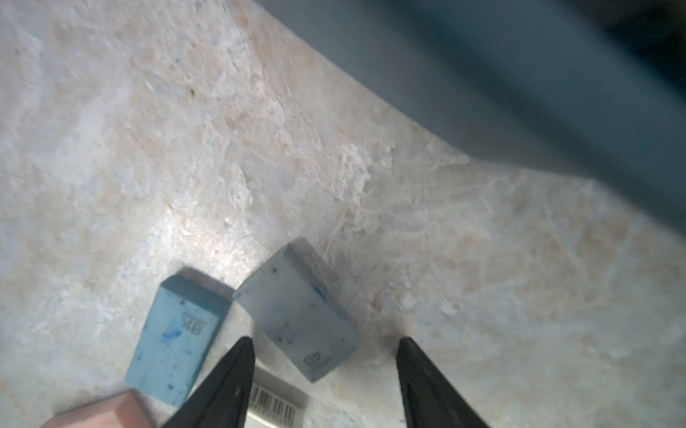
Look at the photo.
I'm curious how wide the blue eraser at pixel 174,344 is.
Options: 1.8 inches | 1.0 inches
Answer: 1.0 inches
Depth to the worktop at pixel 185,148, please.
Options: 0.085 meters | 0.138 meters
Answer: 0.085 meters
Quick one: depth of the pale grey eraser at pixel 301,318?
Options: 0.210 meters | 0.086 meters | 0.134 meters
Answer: 0.086 meters
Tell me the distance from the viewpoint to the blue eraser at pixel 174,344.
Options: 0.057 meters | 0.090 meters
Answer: 0.090 meters
